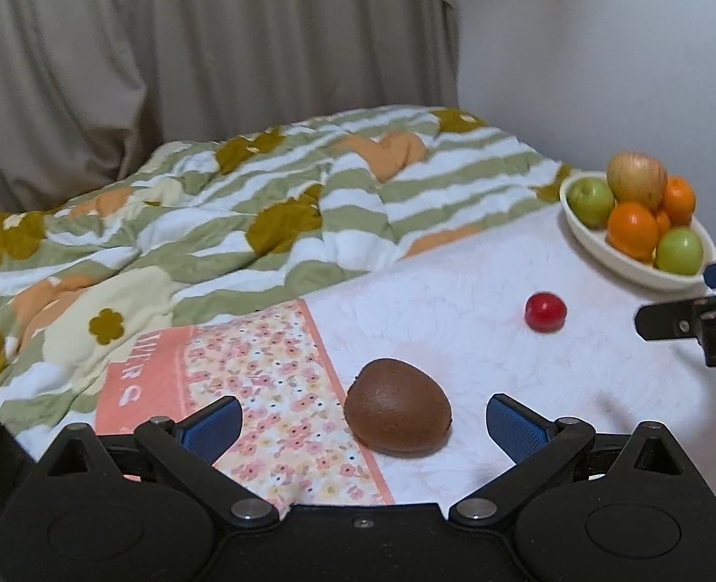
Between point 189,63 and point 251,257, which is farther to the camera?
point 189,63

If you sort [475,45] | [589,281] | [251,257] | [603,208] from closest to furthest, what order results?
[589,281], [603,208], [251,257], [475,45]

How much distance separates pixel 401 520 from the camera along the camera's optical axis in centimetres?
5.8

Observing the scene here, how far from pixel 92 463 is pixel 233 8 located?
134.7cm

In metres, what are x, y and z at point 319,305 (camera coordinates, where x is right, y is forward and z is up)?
(-0.032, 0.315, -0.012)

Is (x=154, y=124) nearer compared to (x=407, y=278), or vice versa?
(x=407, y=278)

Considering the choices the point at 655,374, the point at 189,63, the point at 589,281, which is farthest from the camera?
the point at 189,63

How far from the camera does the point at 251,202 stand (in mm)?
812

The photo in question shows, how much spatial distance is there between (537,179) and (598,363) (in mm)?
668

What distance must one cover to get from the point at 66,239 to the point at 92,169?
1.509ft

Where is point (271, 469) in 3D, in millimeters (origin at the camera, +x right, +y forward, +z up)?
(-54, 215, -110)

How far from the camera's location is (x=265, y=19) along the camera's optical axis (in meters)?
1.01

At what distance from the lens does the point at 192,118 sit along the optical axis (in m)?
1.14

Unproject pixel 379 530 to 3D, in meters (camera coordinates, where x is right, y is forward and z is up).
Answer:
(0.003, 0.055, -0.040)

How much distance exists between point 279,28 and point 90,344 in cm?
112.1

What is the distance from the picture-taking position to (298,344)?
28.8cm

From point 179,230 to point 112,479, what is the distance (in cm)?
77.6

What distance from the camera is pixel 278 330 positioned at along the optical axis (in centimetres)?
29.8

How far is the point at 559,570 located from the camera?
0.128 feet

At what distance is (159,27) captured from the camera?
33.61 inches

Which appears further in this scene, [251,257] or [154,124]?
[154,124]

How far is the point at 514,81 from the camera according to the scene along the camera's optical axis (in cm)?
103.0

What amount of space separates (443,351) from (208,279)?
0.50 meters
